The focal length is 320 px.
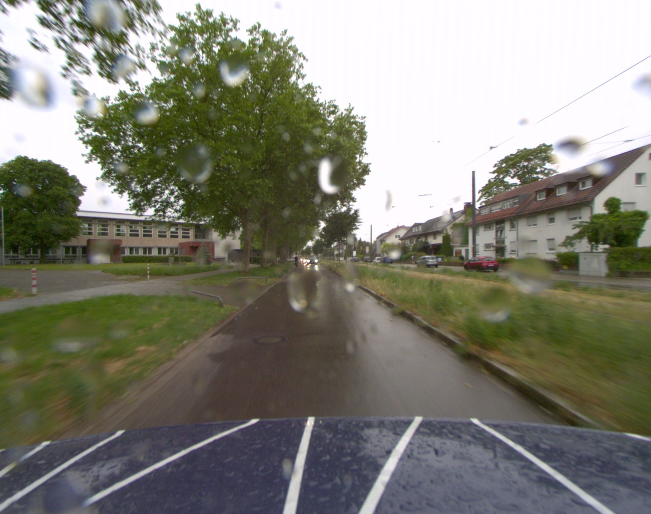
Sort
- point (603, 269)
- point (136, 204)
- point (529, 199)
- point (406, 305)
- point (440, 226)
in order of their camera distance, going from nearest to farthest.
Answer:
1. point (406, 305)
2. point (136, 204)
3. point (603, 269)
4. point (529, 199)
5. point (440, 226)

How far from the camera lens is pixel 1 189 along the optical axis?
40.8m

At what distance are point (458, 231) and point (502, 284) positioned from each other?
44.2m

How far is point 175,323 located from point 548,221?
38.3 metres

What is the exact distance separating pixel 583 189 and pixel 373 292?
30117 millimetres

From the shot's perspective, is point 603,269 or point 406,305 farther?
point 603,269

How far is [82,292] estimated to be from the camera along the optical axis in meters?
12.5

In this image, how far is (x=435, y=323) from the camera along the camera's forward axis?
6876 mm

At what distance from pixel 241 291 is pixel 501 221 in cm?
3887

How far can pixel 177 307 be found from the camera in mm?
8711

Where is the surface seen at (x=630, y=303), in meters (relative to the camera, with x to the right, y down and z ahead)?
(10.07, 1.56, 10.99)

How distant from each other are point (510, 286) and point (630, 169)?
72.3 ft

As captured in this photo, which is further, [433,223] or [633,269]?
[433,223]

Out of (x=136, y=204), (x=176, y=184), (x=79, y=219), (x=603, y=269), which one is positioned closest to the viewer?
(x=176, y=184)

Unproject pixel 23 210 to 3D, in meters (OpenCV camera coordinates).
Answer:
(-39.52, -6.12, 39.86)

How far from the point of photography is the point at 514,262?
105 feet

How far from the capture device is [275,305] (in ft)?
35.3

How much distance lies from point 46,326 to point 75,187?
50.1 m

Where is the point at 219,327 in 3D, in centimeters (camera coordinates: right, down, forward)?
(-252, 169, 742)

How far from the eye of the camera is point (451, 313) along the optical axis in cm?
686

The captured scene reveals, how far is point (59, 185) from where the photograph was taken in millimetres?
42227

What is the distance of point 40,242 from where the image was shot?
4662 cm

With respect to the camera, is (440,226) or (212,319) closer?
(212,319)
